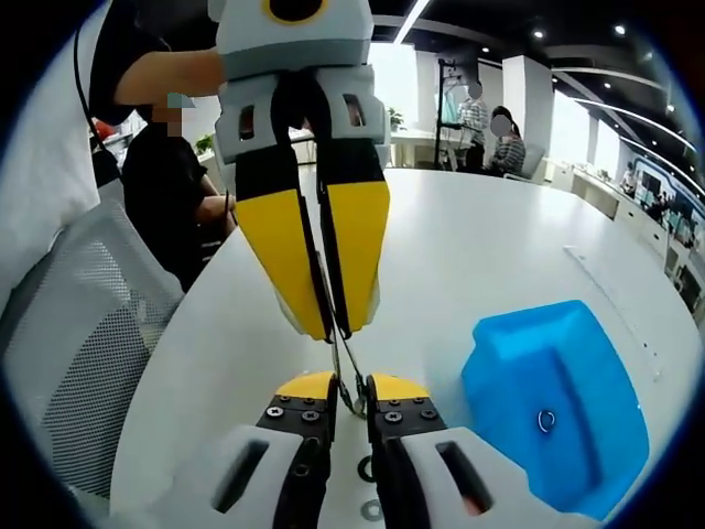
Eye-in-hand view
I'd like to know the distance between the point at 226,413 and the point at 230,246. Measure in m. 0.248 meters
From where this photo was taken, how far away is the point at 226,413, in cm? 12.2 centimeters
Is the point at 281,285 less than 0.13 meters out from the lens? yes
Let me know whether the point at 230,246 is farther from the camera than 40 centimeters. no
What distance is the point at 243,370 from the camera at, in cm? 15.3 centimeters
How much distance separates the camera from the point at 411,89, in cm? 302.9 centimeters
